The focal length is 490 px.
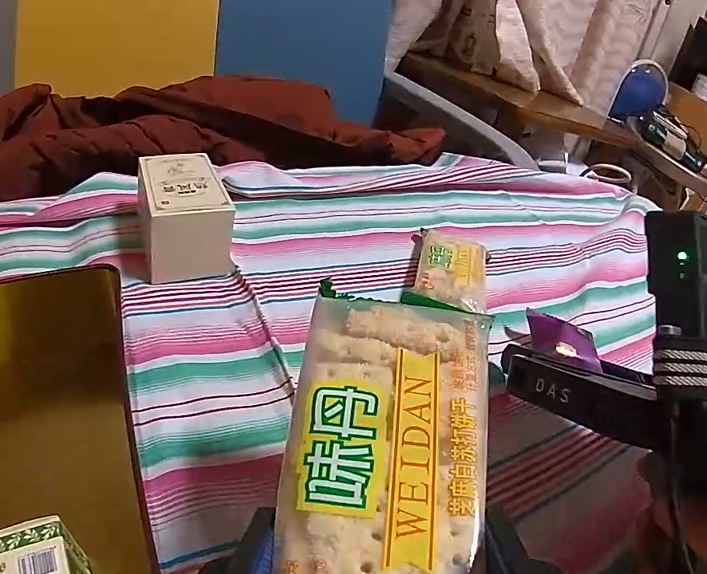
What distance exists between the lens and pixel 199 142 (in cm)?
52.0

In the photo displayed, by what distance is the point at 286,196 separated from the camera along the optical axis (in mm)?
419

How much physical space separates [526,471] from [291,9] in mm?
936

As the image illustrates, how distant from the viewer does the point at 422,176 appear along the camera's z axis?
475 mm

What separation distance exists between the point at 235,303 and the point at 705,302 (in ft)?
0.80

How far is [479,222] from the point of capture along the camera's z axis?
0.47 metres

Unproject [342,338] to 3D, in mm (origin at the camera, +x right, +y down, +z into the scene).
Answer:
(-3, 14, 132)

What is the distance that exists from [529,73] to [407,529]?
130.4cm

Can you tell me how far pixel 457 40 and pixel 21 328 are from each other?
4.332ft

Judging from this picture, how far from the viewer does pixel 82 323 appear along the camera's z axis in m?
0.22

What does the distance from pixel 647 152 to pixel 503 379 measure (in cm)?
168.1

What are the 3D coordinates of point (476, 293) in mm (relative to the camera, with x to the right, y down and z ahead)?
(84, 3, 330)

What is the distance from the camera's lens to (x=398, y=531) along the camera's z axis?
0.10 meters

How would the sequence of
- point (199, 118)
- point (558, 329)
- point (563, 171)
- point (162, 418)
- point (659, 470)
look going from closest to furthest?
point (659, 470), point (162, 418), point (558, 329), point (199, 118), point (563, 171)

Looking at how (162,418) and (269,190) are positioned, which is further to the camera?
(269,190)

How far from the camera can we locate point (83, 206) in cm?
34.4

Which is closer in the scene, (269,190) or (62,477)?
(62,477)

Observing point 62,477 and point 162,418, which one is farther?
point 162,418

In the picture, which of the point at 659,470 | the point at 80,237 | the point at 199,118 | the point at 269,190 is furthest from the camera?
the point at 199,118

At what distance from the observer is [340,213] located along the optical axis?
1.362ft

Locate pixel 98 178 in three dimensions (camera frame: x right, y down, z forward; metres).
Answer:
(-0.208, -0.098, 0.363)

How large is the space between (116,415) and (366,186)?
0.31 meters

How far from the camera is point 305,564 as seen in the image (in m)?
0.09
